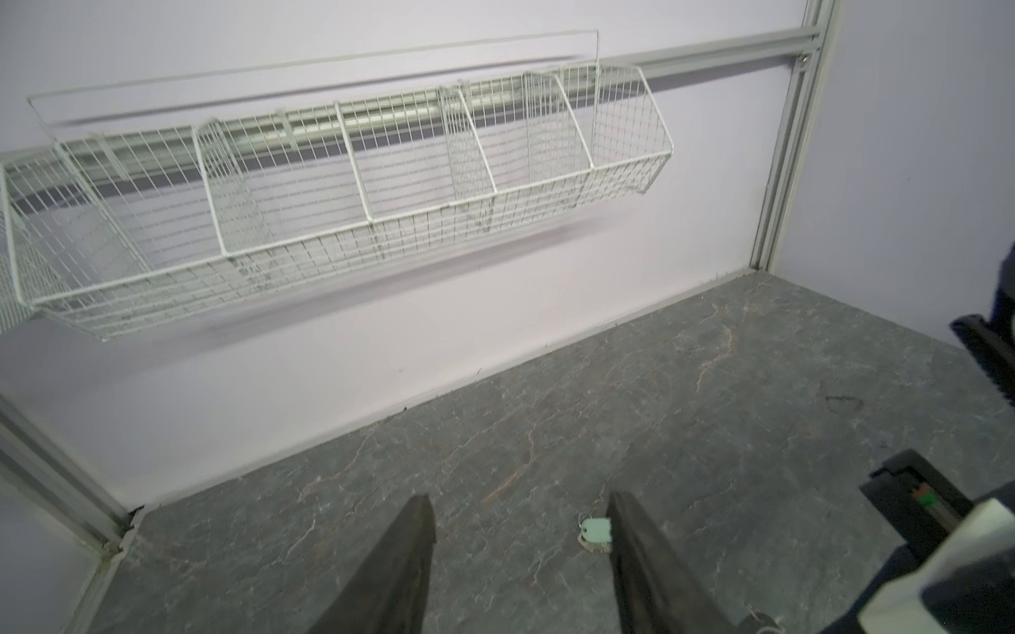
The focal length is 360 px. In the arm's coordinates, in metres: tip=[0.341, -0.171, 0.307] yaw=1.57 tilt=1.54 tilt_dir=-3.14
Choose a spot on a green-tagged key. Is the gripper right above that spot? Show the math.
Green-tagged key: at (596, 530)
Where the gripper would land: below the image
Error right in the image ≈ 0.053 m
Error up in the image ≈ 0.167 m
Image right, in the arm's axes = (cos(yaw), sin(yaw)) = (cos(1.57), sin(1.57)) = (0.001, 1.000)
Image up, in the arm's axes = (-sin(yaw), cos(yaw)) = (-1.000, 0.001)
Move = error right × image right + error up × image up = 0.053 × (0.001, 1.000) + 0.167 × (-1.000, 0.001) = (-0.167, 0.053) m
Goal = tip + move = (0.341, -0.171) + (-0.167, 0.053) = (0.174, -0.118) m
Length of the move = √((-0.167)² + 0.053²) = 0.175 m
Lined up (within 0.02 m)? 0.175 ≥ 0.02, so no
